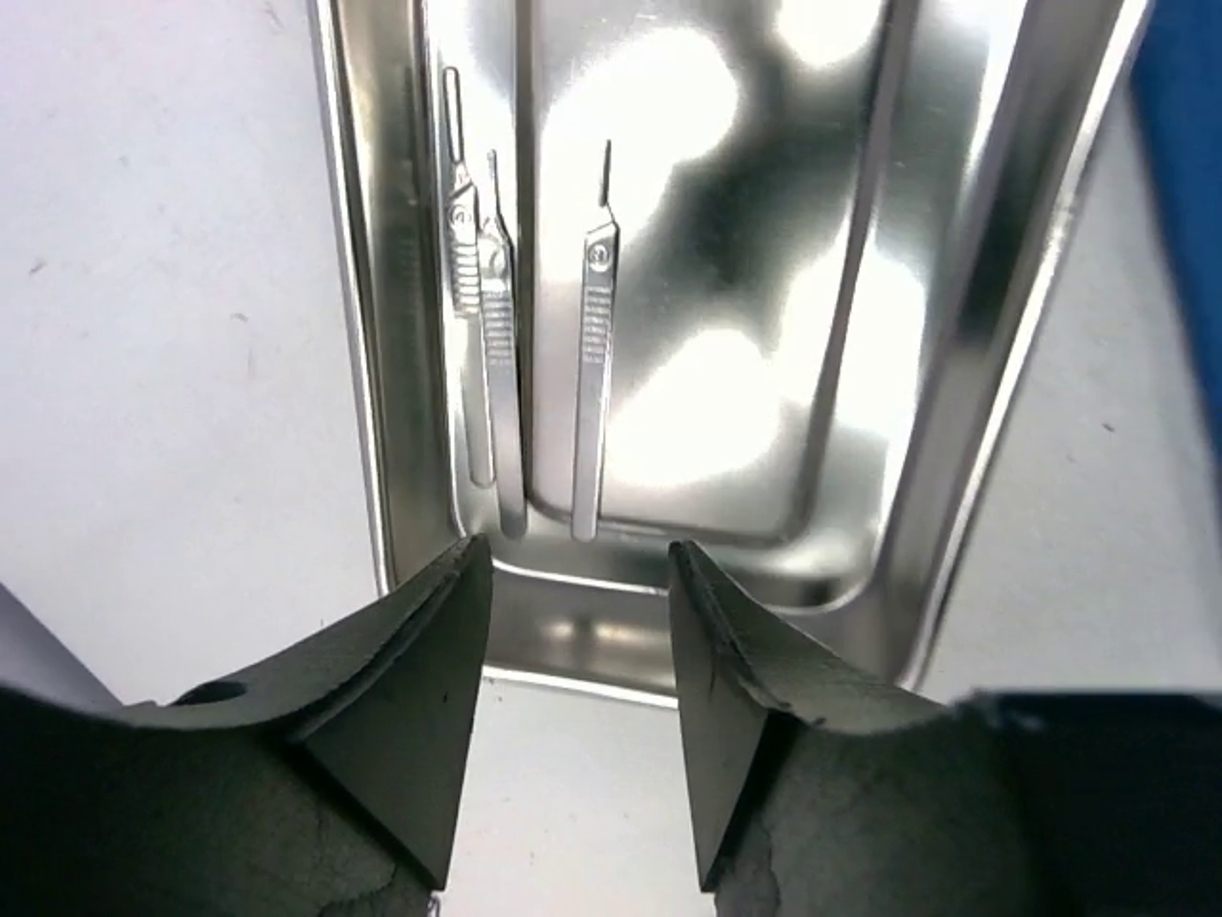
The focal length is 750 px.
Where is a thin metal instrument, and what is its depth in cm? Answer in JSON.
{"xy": [600, 262], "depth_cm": 21.6}
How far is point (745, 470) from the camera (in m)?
0.238
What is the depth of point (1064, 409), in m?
0.211
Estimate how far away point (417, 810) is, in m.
0.096
